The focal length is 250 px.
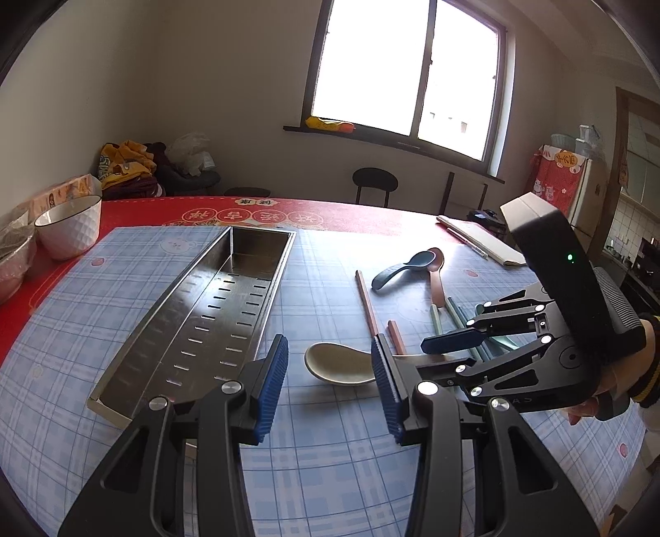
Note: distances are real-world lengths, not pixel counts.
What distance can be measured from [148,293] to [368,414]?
255 mm

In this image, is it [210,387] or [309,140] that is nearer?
[210,387]

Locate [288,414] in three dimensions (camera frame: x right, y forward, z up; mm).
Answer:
(-27, 157, -98)

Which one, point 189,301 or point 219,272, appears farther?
point 219,272

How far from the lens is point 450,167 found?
1.37 meters

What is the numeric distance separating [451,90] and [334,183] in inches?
43.37

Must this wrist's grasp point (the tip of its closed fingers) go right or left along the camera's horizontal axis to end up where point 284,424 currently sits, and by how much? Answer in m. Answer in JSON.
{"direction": "left", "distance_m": 0.029}

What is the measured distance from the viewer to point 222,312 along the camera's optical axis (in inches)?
9.24

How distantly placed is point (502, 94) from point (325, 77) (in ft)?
4.44

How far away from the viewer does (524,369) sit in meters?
0.10

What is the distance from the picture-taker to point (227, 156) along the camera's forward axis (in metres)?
1.11

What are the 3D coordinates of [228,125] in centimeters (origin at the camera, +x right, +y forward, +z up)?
(-49.5, 103.5, 73.8)

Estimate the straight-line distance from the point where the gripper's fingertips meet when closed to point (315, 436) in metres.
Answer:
0.07

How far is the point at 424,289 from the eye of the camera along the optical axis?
33.1cm

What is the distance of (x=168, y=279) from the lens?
0.26 m

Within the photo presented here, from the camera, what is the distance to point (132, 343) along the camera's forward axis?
0.13 meters

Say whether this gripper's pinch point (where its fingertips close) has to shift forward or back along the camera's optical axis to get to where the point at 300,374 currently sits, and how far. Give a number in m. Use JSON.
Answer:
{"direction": "forward", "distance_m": 0.060}

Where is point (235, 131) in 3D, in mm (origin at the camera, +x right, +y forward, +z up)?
(-459, 1058, 712)

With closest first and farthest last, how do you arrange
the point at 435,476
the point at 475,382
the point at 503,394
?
the point at 435,476 < the point at 503,394 < the point at 475,382

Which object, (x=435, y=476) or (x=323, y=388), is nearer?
(x=435, y=476)

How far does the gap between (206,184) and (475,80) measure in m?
1.89

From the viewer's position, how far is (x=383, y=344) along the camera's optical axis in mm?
105

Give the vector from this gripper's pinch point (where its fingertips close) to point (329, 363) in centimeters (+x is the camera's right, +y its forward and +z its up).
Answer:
(0.1, 5.5, -3.3)

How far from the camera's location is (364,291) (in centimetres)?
30.0

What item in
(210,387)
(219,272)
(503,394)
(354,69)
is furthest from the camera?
(354,69)

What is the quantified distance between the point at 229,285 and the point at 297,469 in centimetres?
20.8

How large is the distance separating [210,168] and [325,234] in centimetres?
82.3
